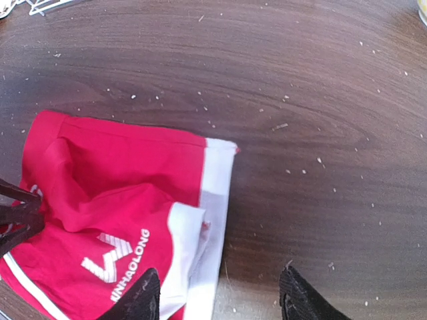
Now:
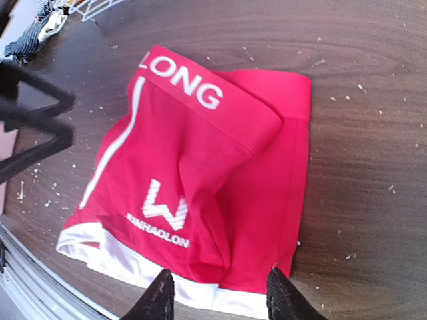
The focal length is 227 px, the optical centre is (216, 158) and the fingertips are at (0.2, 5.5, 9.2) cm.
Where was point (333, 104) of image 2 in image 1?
[288, 178]
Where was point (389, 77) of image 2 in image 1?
[352, 151]
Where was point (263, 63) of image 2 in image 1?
[219, 117]
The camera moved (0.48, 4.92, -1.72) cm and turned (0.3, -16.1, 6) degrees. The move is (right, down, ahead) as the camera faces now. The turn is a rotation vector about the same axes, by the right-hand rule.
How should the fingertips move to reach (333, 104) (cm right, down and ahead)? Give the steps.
Match in image 1: (288, 178)
Lens distortion: too large to triangulate
Estimated depth ≈ 15.6 cm
Right of the camera ≈ 9.1 cm
Down from the camera ≈ -4.2 cm
From the fingertips = (right, down, depth) − fingertips = (9.1, -4.2, 15.6) − (0.2, 5.5, 9.2) = (8.9, -9.7, 6.4) cm
Would closing now pinch that exact spot? no
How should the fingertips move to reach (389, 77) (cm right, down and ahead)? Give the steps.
Match in image 1: (352, 151)
Lens distortion: too large to triangulate
Estimated depth ≈ 14.2 cm
Right of the camera ≈ 14.4 cm
Down from the camera ≈ -6.7 cm
From the fingertips = (right, down, depth) − fingertips = (14.4, -6.7, 14.2) − (0.2, 5.5, 9.2) = (14.2, -12.2, 5.0) cm
Would closing now pinch that exact spot? no
